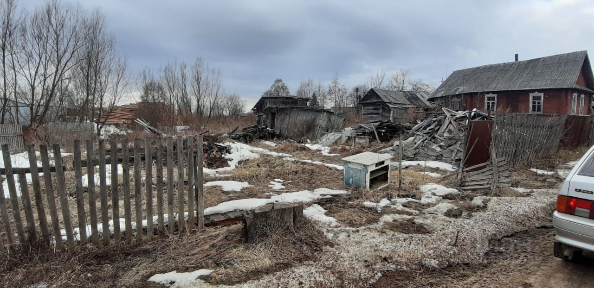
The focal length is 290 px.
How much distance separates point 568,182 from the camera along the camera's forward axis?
9.61 ft

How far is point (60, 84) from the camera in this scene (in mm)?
16312

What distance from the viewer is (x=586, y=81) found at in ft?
85.1

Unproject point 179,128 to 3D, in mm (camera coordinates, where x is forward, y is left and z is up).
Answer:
(19625, 8004, 1026)

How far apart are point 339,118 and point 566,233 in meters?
20.8

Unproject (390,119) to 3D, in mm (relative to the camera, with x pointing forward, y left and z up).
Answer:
(28500, -9240, 2453)

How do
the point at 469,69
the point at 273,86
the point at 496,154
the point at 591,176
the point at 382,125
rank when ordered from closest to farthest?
the point at 591,176 → the point at 496,154 → the point at 382,125 → the point at 469,69 → the point at 273,86

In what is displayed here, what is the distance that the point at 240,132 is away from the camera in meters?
21.7

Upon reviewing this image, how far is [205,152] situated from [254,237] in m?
8.49

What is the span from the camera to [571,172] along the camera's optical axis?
3082mm

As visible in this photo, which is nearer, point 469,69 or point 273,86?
point 469,69

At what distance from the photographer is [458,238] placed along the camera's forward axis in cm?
402

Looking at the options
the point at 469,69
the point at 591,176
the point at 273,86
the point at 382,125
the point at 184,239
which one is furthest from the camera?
the point at 273,86

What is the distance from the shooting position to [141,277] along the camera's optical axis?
9.59 feet

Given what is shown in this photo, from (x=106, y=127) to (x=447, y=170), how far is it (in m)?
23.2

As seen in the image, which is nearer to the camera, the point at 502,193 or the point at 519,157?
the point at 502,193

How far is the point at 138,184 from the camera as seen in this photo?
349 centimetres

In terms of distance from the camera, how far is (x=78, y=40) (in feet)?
54.2

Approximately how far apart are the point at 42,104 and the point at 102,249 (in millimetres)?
17639

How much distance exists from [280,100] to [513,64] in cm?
2234

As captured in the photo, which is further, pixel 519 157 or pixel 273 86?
pixel 273 86

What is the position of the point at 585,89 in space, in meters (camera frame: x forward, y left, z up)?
(24.23, -24.27, 4.58)

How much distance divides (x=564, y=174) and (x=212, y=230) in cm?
1006
